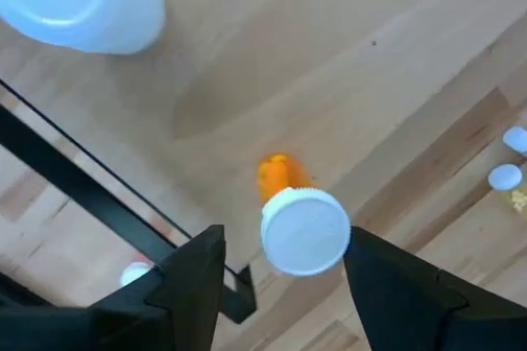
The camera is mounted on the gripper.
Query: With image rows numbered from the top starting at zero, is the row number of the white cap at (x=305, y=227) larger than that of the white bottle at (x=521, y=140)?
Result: yes
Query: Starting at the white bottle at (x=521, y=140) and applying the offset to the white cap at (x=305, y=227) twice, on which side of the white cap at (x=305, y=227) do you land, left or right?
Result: left
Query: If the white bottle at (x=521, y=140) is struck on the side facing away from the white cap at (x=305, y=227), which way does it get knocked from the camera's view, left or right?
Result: left
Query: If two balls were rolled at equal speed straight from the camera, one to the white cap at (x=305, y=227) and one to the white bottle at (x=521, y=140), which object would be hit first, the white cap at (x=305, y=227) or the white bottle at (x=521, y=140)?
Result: the white cap
